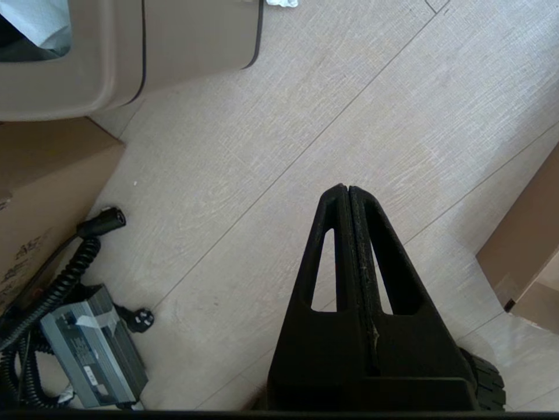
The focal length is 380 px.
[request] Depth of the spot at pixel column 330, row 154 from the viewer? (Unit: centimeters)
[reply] roughly 52.4 cm
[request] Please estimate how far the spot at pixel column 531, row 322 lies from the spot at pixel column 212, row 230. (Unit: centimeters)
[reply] roughly 45.9 cm
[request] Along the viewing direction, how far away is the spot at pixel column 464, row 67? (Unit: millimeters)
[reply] roughly 444 mm
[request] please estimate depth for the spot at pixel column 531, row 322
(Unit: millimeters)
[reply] roughly 419 mm
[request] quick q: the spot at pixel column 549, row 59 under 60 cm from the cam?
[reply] yes
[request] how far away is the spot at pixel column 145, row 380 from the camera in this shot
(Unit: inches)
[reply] roughly 29.1 in
